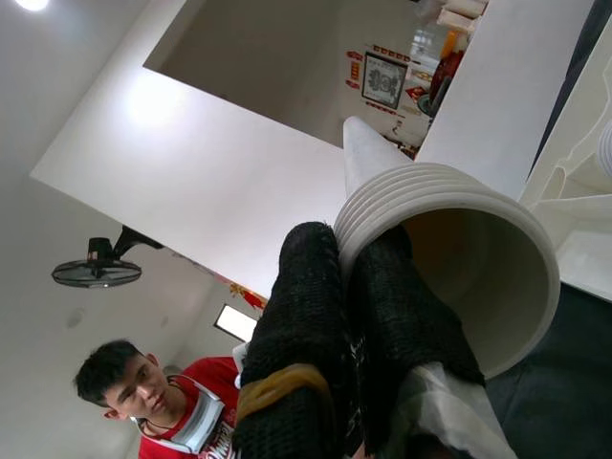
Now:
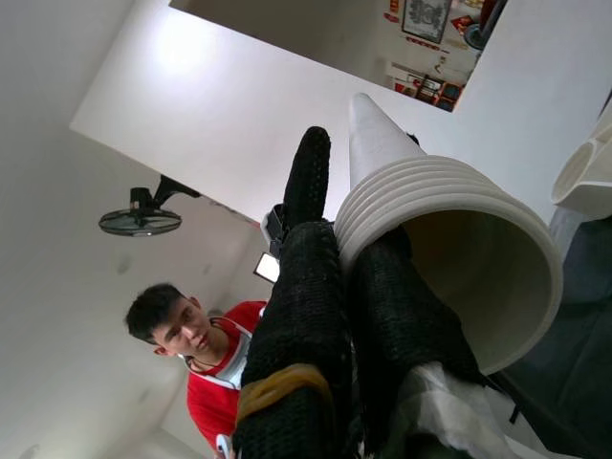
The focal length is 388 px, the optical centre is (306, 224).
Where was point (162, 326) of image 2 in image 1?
[115, 386]
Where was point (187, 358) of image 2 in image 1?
[141, 420]
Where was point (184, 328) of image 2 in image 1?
[139, 388]
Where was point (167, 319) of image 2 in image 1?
[122, 379]
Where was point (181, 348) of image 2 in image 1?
[134, 410]
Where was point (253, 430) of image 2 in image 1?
on the gripper
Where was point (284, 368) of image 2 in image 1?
on the gripper
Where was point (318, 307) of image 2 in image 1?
on the gripper
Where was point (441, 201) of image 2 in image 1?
on the gripper
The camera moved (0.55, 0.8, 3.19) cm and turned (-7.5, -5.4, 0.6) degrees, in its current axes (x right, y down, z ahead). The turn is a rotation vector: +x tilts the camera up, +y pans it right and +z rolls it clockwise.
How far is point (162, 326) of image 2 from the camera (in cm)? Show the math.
In image 1: (115, 386)
Lens distortion: small
With the camera's turn undone = (115, 386) rotated by (7.5, 5.4, -0.6) degrees = (167, 326)
Parallax in x = 167 - 162 = 5 px, too small to triangulate
Depth ≈ 101.6 cm
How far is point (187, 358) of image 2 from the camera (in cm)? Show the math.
In image 1: (141, 420)
Lens distortion: small
With the camera's turn undone = (141, 420) rotated by (7.5, 5.4, -0.6) degrees = (192, 356)
Parallax in x = 192 - 187 = 5 px, too small to triangulate
Depth ≈ 108.8 cm
